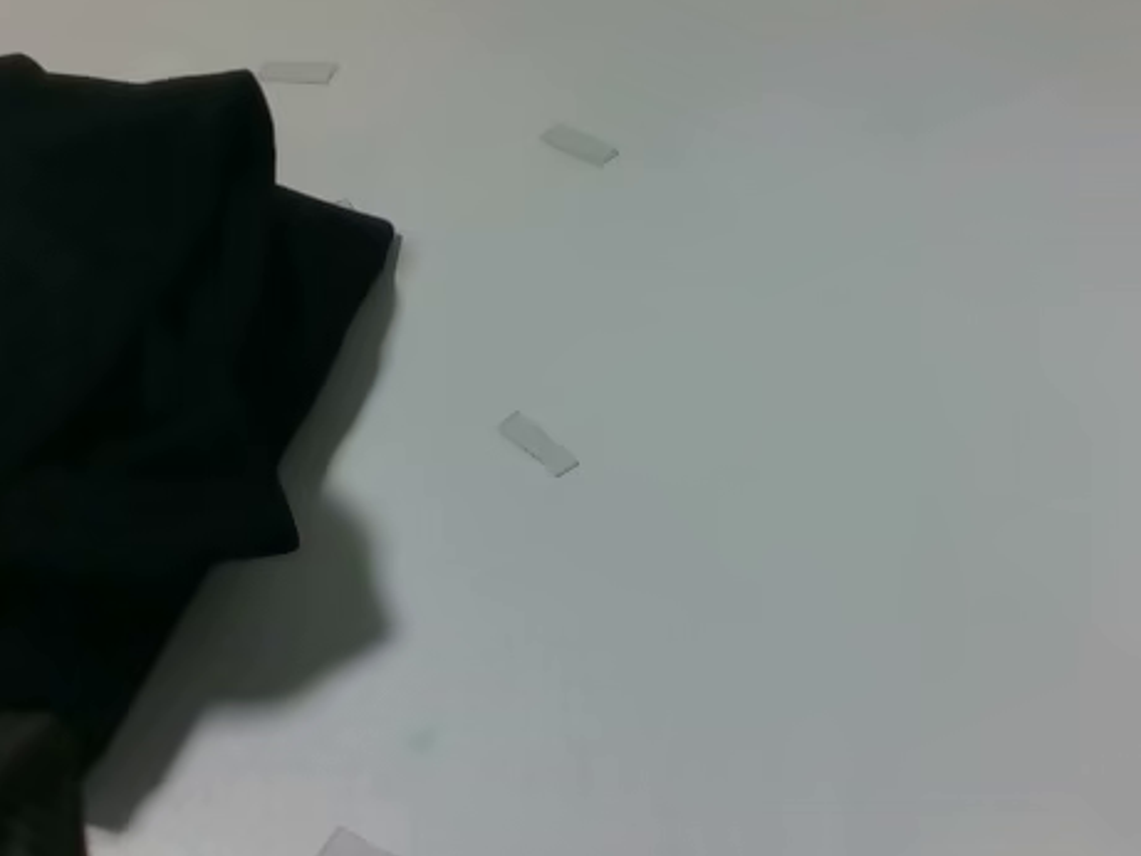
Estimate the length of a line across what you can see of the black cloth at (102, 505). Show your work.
Physical size ≈ 20.2 cm
Edge pixels: (102, 82), (102, 745)
Size in pixels = 745 − 82 = 663 px
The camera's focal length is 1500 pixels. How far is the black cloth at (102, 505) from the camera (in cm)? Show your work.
Distance from the camera = focal length × physical size / size in pixels = 1500 × 20.2 / 663 = 45.7 cm
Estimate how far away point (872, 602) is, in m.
0.440
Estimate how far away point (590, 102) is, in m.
0.596
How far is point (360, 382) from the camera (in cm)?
51.1
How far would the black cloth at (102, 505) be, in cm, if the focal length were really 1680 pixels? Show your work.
Distance from the camera = focal length × physical size / size in pixels = 1680 × 20.2 / 663 = 51.2 cm
